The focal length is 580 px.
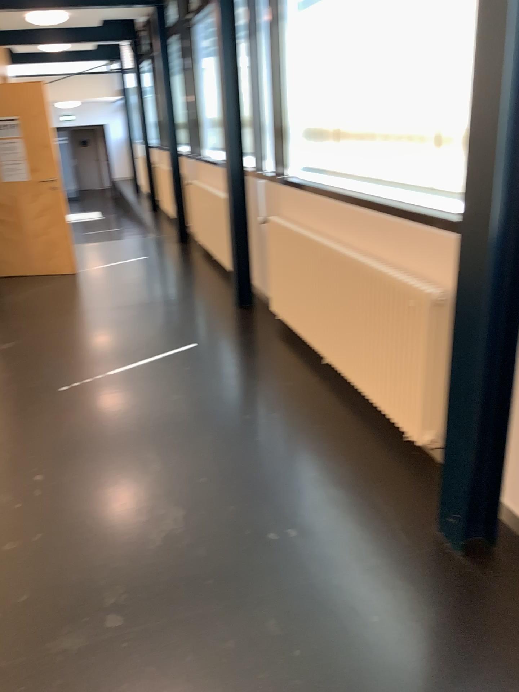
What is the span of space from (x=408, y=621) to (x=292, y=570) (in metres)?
0.44

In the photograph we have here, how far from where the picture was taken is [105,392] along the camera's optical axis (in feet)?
11.7

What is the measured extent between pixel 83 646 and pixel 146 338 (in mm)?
2769

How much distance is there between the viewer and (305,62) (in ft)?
14.6

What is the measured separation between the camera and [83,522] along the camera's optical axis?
2424 mm

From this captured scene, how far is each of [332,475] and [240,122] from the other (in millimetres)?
3197

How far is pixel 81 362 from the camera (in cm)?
403

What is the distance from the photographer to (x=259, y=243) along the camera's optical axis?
4.99 m

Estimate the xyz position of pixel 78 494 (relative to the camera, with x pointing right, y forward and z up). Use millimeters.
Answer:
(-811, 2600, -704)

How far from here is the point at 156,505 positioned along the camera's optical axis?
2502mm

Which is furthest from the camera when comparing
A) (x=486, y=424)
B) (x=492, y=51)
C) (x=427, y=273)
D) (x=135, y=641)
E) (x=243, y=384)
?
(x=243, y=384)

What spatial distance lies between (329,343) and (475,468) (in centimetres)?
185

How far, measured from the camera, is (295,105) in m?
4.51

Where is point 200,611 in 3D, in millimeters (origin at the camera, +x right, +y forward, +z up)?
(-198, 1955, -923)

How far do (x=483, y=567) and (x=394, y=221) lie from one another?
5.55ft

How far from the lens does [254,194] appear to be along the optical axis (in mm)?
4879

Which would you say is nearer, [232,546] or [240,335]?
[232,546]

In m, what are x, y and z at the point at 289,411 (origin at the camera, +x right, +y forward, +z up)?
(0.17, 3.23, -0.41)

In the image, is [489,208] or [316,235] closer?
[489,208]

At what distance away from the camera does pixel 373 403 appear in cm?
328

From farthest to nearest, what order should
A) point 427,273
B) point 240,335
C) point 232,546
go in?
point 240,335 → point 427,273 → point 232,546

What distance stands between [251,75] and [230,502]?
135 inches

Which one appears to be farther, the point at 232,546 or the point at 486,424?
the point at 232,546
